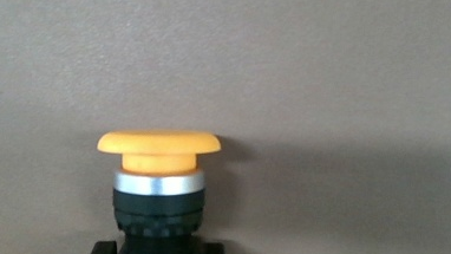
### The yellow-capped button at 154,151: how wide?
1.4 cm

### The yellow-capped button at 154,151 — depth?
13.5 cm

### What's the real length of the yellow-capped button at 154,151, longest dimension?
3.0 cm

